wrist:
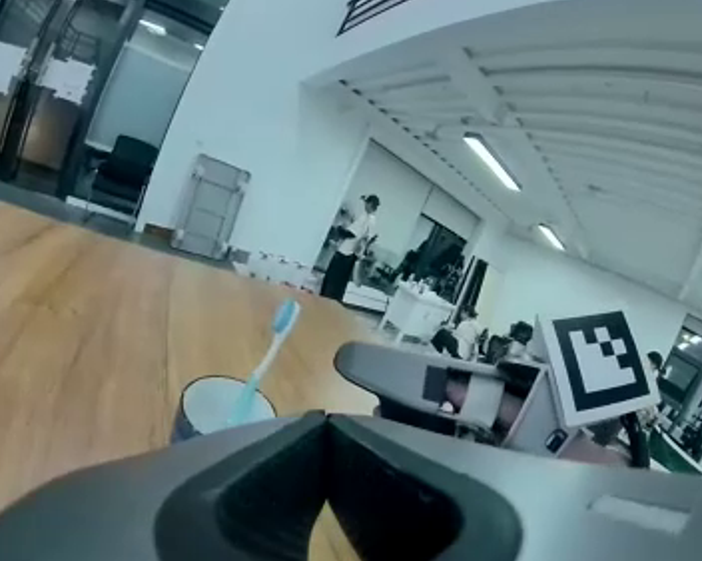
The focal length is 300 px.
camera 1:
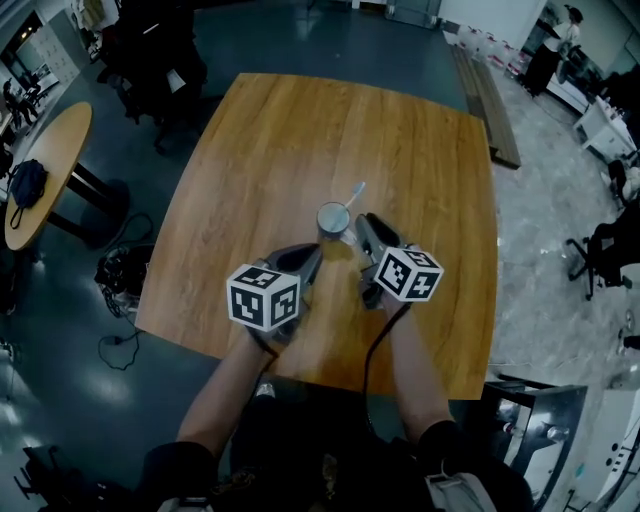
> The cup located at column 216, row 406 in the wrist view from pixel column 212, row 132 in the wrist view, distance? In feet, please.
11.9
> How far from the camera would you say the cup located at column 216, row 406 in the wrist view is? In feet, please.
0.7
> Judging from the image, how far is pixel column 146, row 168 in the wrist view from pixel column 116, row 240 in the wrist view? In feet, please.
10.0
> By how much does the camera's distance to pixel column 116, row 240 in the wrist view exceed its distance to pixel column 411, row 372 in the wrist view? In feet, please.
1.4
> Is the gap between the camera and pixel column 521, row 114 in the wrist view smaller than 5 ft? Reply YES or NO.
NO
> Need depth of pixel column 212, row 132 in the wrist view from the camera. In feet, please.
9.8
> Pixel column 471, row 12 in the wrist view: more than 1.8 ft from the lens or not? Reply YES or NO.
YES
